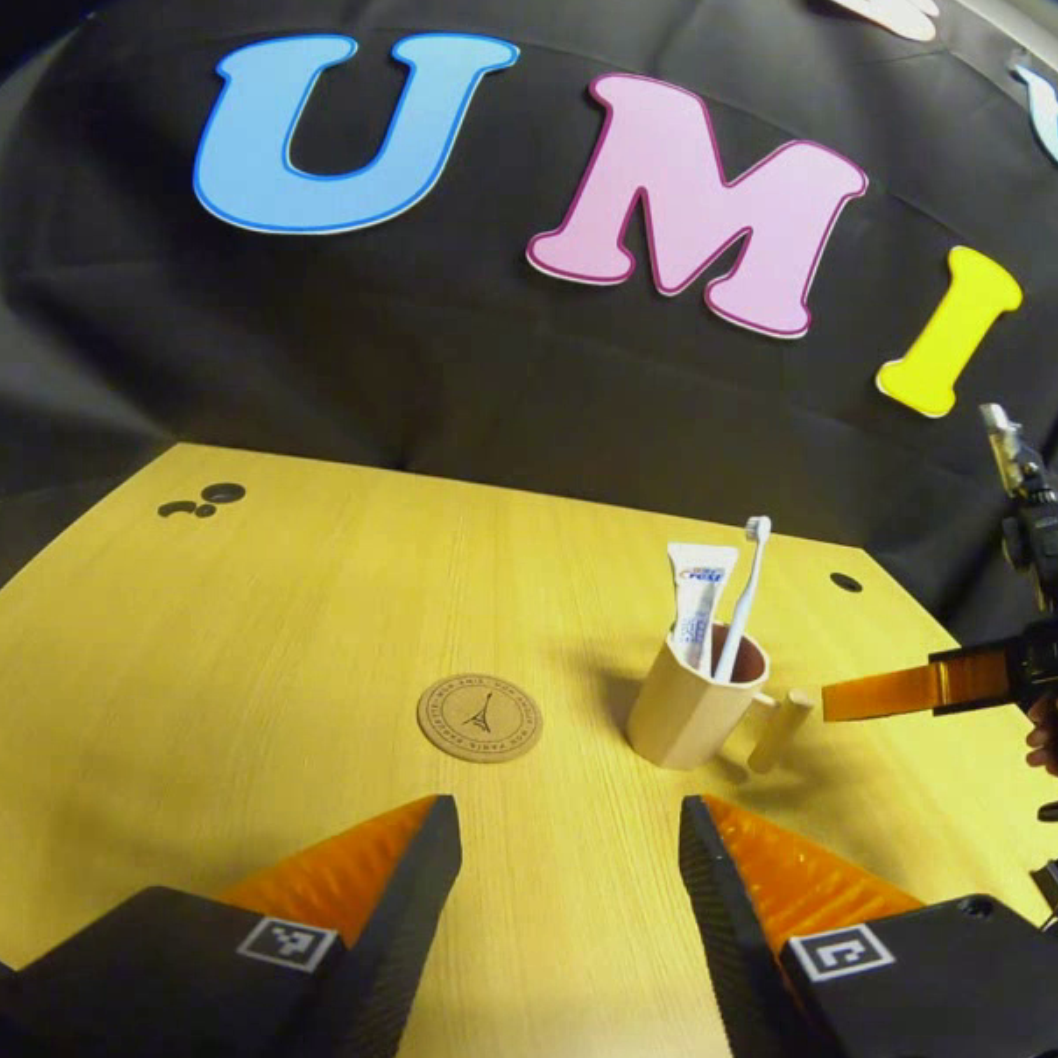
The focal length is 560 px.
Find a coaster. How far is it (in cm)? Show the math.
Position in the image: (477, 717)
Opposite edges: (417, 719), (542, 719)
Span in the image = 542 − 417 = 125 px
Actual span ≈ 9.0 cm
Distance = focal length × actual span / span in the image = 560 × 9.0 / 125 = 40.3 cm
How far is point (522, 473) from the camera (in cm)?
73.6
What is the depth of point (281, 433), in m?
0.64
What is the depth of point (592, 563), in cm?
63.0
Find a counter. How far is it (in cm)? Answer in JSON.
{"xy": [198, 650], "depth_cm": 35.0}
